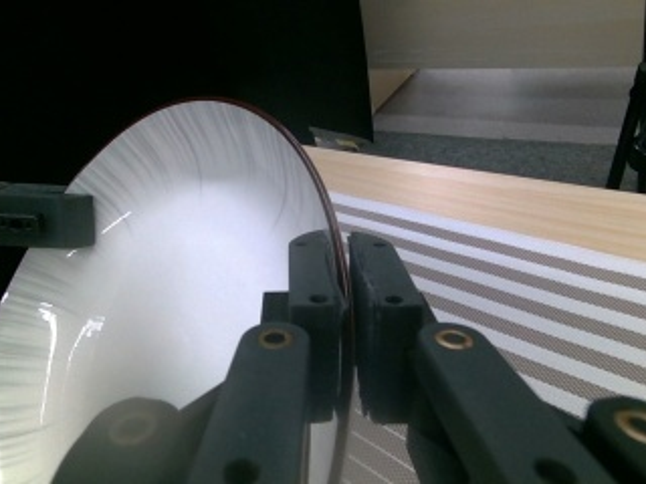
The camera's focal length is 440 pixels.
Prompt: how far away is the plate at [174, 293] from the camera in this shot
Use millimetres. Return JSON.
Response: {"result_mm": 175}

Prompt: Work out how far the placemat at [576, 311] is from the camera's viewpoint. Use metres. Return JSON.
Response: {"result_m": 0.295}

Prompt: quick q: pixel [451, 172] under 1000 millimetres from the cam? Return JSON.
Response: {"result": true}

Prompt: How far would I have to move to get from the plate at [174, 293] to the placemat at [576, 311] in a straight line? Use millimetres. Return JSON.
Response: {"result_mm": 256}

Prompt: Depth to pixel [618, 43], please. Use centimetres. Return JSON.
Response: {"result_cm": 125.1}

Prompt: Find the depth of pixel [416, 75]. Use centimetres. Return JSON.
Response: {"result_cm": 211.7}

